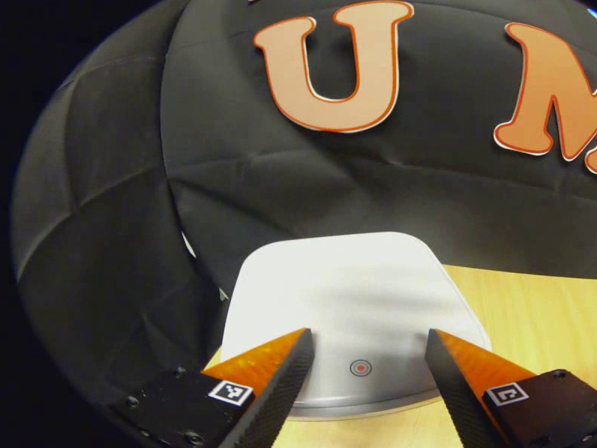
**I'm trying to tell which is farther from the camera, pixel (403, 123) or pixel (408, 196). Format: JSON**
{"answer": "pixel (408, 196)"}

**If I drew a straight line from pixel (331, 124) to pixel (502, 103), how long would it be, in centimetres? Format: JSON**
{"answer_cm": 33.5}

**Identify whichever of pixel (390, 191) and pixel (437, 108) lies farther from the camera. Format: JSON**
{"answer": "pixel (390, 191)"}

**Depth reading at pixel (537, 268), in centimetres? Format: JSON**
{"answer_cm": 40.2}

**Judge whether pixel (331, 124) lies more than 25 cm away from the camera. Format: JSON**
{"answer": true}

